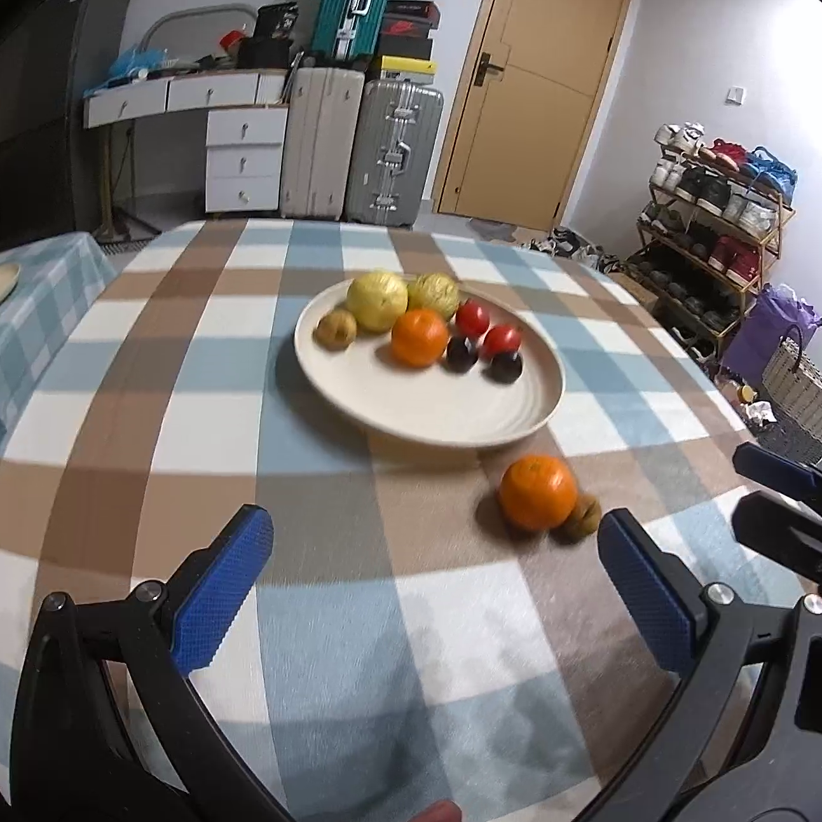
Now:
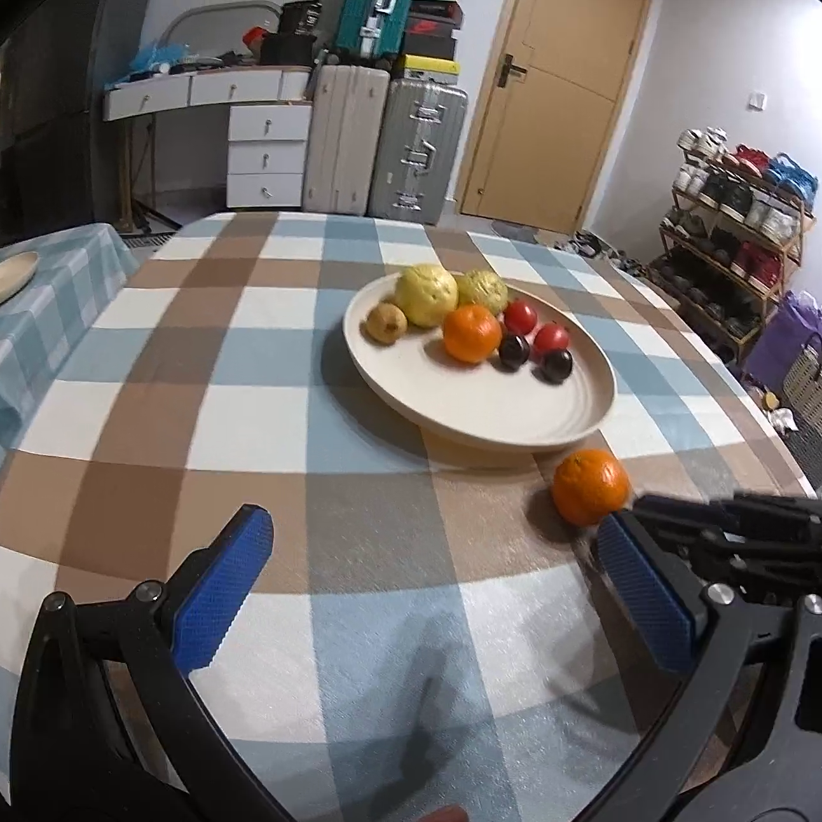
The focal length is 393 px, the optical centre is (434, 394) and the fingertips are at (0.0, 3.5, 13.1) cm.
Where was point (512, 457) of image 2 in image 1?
[456, 456]
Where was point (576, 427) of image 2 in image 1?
[523, 425]
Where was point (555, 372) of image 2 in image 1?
[505, 373]
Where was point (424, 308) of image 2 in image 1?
[374, 313]
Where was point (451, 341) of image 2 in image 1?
[398, 345]
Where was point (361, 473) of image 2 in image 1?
[308, 473]
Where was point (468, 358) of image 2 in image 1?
[417, 361]
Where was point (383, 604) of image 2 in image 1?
[324, 595]
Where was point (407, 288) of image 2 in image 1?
[357, 296]
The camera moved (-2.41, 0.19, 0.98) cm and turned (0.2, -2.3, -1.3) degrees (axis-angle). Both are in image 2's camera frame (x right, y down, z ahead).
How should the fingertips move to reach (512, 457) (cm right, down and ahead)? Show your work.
Match in image 1: (456, 456)
Lens distortion: small
Without the rotation = (456, 456) rotated by (-0.2, 2.3, 1.3) degrees = (470, 458)
Disparity in x = 470 - 512 = -42 px
Pixels from centre = 470 - 434 = 36 px
Depth = (focal length * move right - pixels from centre * move ahead) / disparity = (393 * (-2.41) - 36 * 0.98) / (-42) = (-947.13 - 35.28) / (-42) = -982.41 / (-42) = 23.4 cm
Right of the camera ~ 4.8 cm
Down from the camera ~ 3.8 cm
From the fingertips = (right, down, depth) - fingertips = (4.8, 3.8, 23.4) - (0.0, 3.5, 13.1) = (4.8, 0.3, 10.3) cm
Between the fingers? no
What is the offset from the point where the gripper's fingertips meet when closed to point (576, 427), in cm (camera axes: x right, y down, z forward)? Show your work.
Match in image 1: (523, 425)
Lens distortion: too large to triangulate
Estimated depth ~ 24.6 cm
Right of the camera ~ 9.4 cm
Down from the camera ~ 2.2 cm
From the fingertips = (right, down, depth) - fingertips = (9.4, 2.2, 24.6) - (0.0, 3.5, 13.1) = (9.4, -1.3, 11.5) cm
Between the fingers? no
